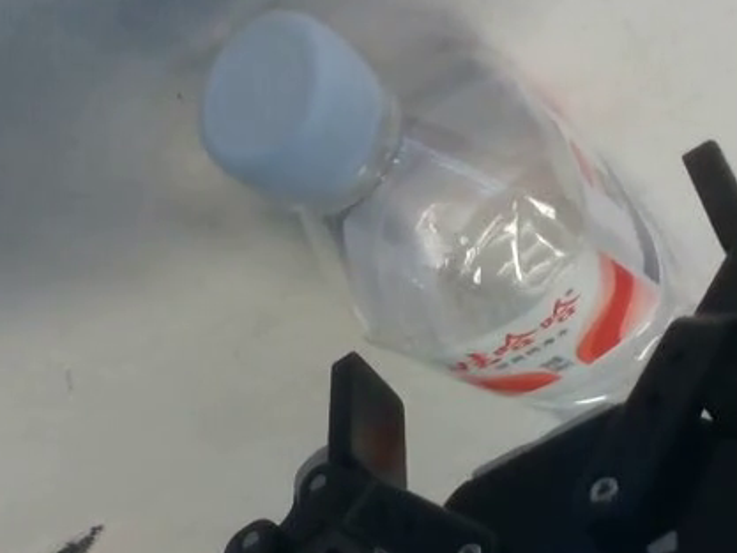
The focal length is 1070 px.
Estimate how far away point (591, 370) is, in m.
0.29
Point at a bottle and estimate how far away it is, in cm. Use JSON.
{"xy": [492, 244], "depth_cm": 22.5}
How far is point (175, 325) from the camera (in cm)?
30.9
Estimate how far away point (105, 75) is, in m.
0.22
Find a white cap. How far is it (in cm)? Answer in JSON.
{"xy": [292, 121], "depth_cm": 19.0}
